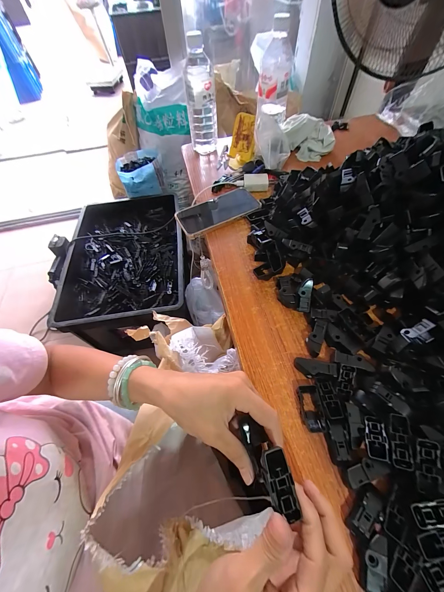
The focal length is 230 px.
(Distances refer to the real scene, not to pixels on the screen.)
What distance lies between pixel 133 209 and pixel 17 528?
102.4 cm

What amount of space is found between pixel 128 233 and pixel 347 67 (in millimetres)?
1255

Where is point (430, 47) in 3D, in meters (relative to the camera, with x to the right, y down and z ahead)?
(0.559, -0.666, 0.619)

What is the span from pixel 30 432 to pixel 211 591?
216mm

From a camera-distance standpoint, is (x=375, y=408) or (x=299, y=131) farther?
(x=299, y=131)

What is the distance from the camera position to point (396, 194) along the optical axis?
0.320 metres

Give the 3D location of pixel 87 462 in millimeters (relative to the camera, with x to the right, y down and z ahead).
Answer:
(-176, 217, 301)

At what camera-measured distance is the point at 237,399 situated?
0.200 meters

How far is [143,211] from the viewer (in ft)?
3.345

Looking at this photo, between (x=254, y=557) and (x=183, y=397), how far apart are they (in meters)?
0.115

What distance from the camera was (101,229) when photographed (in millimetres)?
970

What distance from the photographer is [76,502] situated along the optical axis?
256 mm

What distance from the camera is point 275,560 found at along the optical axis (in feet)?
0.497

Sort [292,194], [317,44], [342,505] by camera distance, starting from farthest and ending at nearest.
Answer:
[317,44]
[292,194]
[342,505]

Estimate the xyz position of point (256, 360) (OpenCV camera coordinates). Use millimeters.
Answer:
(47, 88, 313)

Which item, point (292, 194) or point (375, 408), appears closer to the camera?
point (375, 408)

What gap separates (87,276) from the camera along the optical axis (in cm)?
84.2

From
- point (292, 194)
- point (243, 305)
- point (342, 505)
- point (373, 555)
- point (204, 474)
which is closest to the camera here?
point (373, 555)

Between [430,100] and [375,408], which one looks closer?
[375,408]

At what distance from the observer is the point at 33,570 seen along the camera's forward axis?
0.639 feet

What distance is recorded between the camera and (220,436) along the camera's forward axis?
19.9cm

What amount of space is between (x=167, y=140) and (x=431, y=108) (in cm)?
91.6

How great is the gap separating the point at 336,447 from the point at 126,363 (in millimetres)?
246
